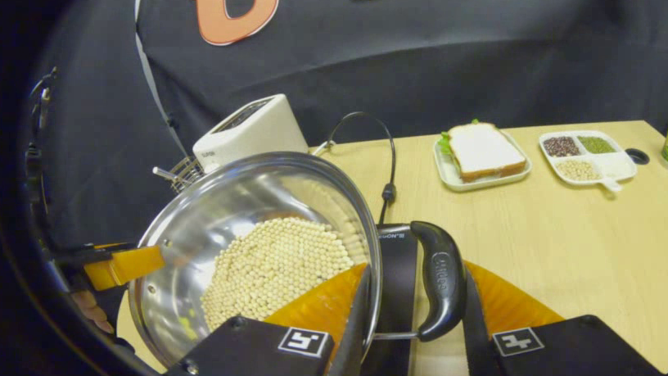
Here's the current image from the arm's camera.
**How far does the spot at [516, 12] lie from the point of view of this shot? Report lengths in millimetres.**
361 millimetres.

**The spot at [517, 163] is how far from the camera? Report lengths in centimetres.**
Around 31.3 centimetres.

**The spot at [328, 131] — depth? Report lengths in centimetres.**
About 69.3 centimetres.

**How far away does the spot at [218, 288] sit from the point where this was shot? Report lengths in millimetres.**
About 232 millimetres.

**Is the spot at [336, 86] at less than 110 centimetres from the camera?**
Yep.

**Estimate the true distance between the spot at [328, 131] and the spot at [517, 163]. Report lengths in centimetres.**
approx 49.1 centimetres

